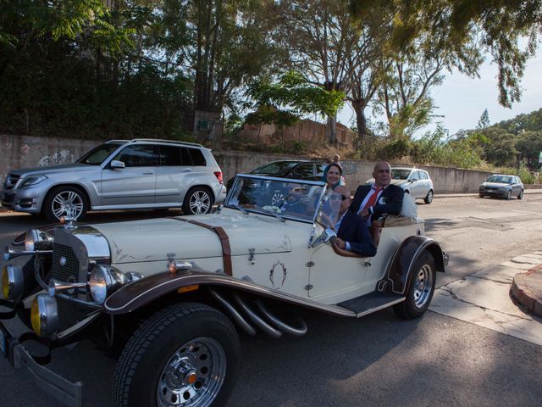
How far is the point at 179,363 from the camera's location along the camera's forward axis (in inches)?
95.9

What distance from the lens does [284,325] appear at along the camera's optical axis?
2.90m

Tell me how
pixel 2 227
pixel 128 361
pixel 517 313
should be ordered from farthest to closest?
pixel 2 227 > pixel 517 313 > pixel 128 361

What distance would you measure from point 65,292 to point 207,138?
1412 cm

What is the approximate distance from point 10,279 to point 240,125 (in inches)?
608

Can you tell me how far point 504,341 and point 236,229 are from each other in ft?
9.79

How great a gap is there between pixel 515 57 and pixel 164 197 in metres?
12.2

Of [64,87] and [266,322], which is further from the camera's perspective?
[64,87]

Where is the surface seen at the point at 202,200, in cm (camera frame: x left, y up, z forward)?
(170, 7, 1029)

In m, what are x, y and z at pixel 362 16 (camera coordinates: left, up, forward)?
(-2.85, 5.85, 12.92)

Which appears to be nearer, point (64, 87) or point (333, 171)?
point (333, 171)

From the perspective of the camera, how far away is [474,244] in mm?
9180

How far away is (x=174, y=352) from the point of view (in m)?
2.33

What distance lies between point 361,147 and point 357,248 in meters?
20.4

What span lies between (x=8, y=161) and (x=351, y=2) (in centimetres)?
1104

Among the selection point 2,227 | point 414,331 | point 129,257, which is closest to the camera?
point 129,257

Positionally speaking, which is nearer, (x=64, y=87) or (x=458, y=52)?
(x=64, y=87)

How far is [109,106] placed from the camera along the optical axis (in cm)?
1333

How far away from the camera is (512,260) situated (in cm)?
768

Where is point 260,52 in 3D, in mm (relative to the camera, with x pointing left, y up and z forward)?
(404, 5738, 15734)

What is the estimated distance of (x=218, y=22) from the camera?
1505cm

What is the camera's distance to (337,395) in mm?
2939

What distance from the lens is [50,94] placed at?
40.6ft
